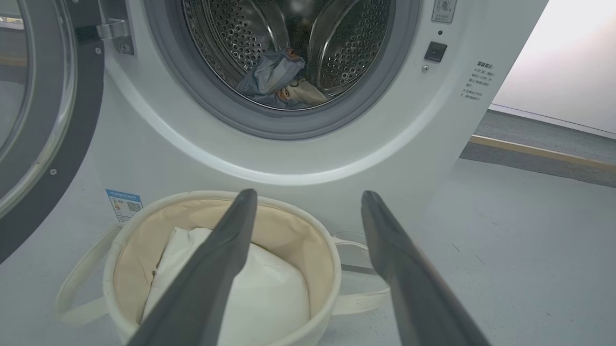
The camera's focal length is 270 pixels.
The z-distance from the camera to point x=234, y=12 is 642 millimetres.
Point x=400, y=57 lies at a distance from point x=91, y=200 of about 795 millimetres.
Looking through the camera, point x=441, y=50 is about 325 millimetres away.
